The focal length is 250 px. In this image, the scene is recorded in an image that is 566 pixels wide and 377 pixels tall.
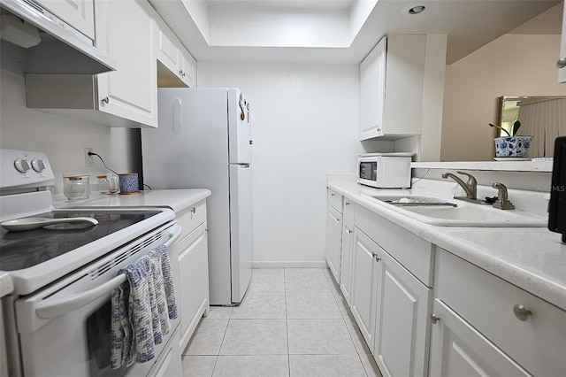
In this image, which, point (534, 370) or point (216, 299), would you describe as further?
point (216, 299)

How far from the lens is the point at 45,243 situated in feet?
2.11

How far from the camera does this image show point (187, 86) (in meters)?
2.33

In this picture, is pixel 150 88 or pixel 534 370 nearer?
pixel 534 370

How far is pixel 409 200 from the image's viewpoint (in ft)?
5.77

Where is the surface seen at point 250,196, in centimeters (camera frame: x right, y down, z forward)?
(-30, 7, 237)

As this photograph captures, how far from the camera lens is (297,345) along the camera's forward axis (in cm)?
159

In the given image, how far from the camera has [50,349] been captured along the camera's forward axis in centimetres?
51

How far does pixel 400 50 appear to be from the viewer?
2037 mm

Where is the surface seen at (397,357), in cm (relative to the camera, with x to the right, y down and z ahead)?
(47, 70, 105)

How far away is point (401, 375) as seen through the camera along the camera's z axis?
1.01m

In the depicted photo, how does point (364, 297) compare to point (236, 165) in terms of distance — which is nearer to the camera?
point (364, 297)

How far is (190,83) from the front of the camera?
2.38 m

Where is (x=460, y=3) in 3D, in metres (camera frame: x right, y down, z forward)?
(1.11, -1.16, 1.60)

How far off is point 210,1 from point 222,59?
480 mm

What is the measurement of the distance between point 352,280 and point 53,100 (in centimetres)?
191

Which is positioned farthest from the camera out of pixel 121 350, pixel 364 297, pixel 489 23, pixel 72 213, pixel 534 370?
pixel 489 23

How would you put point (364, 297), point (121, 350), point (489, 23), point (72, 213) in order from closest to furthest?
1. point (121, 350)
2. point (72, 213)
3. point (364, 297)
4. point (489, 23)

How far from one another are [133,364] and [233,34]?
2372 millimetres

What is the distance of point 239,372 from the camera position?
139 cm

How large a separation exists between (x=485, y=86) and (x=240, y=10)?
2.19 metres

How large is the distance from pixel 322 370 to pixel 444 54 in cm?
241

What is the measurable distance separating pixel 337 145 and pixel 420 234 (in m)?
1.94
